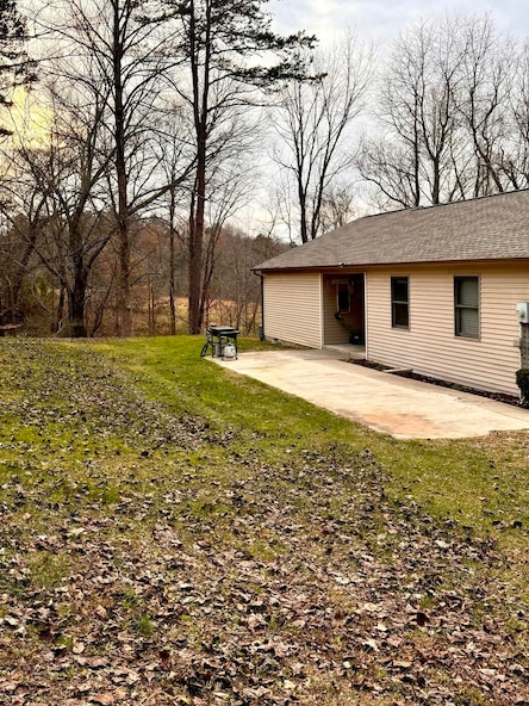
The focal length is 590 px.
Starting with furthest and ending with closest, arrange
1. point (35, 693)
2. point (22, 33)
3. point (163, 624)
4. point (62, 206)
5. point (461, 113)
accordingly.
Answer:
point (461, 113) → point (62, 206) → point (22, 33) → point (163, 624) → point (35, 693)

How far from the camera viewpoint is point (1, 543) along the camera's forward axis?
14.0ft

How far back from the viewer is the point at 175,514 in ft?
17.5

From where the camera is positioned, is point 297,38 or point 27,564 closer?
point 27,564

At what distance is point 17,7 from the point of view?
16593 millimetres

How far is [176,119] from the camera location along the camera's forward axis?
23313 millimetres

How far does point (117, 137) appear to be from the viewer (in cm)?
1824

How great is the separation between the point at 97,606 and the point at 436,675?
6.71 ft

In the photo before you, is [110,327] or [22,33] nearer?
[22,33]

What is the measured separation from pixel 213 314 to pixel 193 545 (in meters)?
32.5

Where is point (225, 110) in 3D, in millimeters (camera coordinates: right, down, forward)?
(-1495, -9354, 22045)

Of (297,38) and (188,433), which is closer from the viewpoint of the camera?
(188,433)

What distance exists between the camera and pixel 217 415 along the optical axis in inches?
362

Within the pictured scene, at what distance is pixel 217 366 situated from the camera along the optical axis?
13699 mm

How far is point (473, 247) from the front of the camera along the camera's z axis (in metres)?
11.4

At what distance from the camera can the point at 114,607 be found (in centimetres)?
378

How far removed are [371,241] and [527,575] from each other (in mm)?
13409

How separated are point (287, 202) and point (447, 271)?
888 inches

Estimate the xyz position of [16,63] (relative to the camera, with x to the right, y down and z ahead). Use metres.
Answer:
(-8.26, -9.61, 18.56)

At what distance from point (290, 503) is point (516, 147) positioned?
26.6 m

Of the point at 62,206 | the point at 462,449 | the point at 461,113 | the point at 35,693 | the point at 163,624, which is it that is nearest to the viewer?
the point at 35,693

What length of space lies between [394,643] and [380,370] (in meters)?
10.7

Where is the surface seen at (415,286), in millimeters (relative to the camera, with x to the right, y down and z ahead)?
(3362, -1505, 13304)
